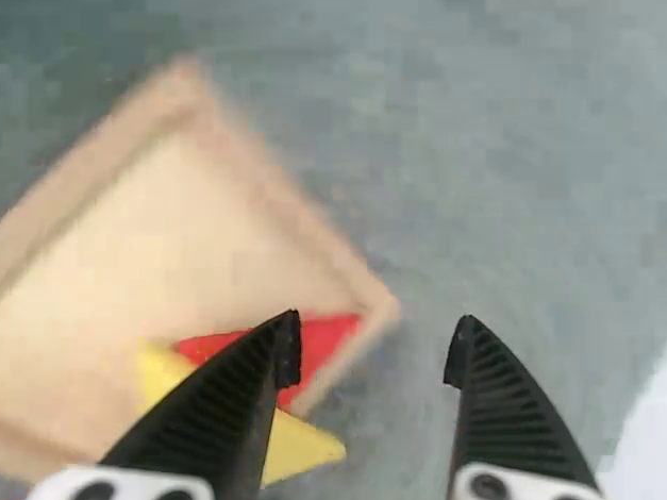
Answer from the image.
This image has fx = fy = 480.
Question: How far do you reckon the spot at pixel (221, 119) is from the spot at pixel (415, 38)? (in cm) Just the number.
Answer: 7.2

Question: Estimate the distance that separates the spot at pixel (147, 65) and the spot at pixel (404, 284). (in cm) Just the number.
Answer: 12.7

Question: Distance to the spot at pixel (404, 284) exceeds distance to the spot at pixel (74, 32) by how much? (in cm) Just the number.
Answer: 8.2

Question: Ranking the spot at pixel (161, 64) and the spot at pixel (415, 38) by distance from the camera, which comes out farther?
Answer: spot at pixel (415, 38)

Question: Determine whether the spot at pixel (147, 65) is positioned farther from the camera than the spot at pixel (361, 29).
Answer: No

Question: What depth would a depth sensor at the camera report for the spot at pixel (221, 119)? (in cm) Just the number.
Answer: 14.3

